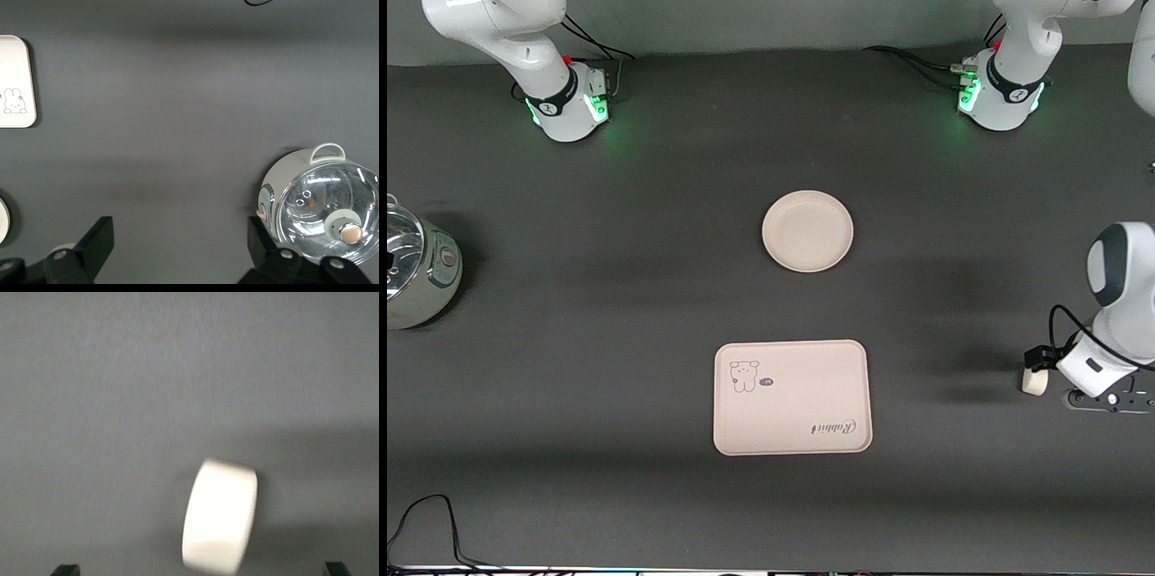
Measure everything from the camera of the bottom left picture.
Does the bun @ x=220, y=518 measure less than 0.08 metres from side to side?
Yes
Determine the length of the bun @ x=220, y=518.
0.061 metres
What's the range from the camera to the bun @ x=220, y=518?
0.220 metres
